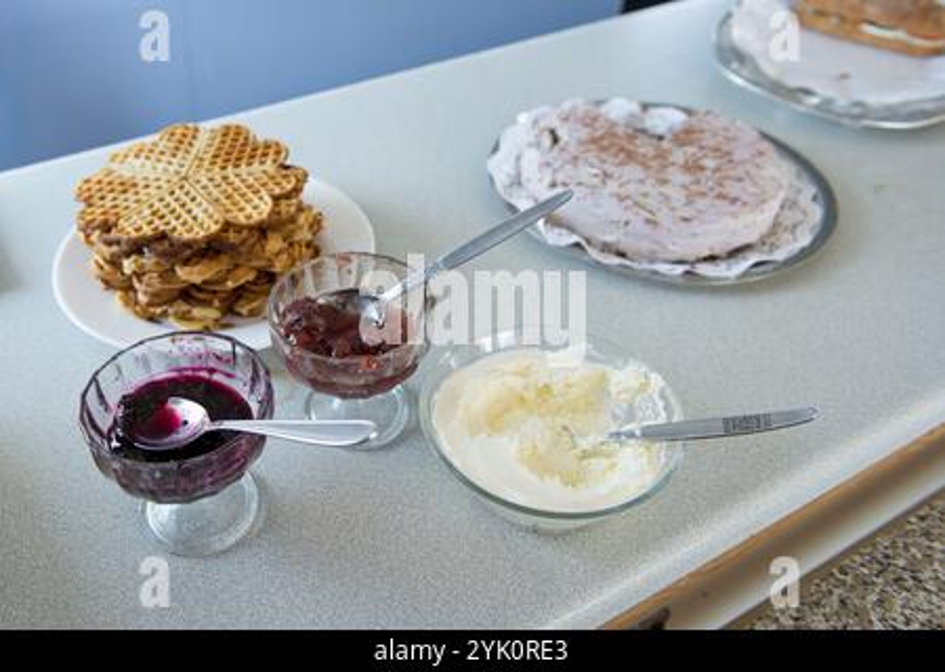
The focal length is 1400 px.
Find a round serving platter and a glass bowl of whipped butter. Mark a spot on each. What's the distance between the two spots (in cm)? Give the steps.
Round serving platter: at (754, 269), depth ≈ 112.5 cm
Glass bowl of whipped butter: at (549, 427), depth ≈ 92.6 cm
Difference in the image plane ≈ 20.9 cm
Depth difference = 112.5 − 92.6 = 19.9 cm
Distance = √(difference in the image plane² + depth difference²) = √(20.9² + 19.9²) = 28.9 cm
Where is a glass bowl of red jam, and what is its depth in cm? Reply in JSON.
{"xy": [196, 469], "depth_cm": 83.9}
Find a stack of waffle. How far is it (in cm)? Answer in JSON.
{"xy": [196, 223], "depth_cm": 100.4}
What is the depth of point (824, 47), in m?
1.465
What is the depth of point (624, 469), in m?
0.907
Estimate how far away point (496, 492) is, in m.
0.889
